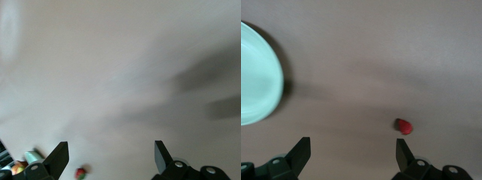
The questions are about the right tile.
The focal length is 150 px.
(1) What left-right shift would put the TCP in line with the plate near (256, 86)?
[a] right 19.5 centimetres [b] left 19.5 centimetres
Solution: b
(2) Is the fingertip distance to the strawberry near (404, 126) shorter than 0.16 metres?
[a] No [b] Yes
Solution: a
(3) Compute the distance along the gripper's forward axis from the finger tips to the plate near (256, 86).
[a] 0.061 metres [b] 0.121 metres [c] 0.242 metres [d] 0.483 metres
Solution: b
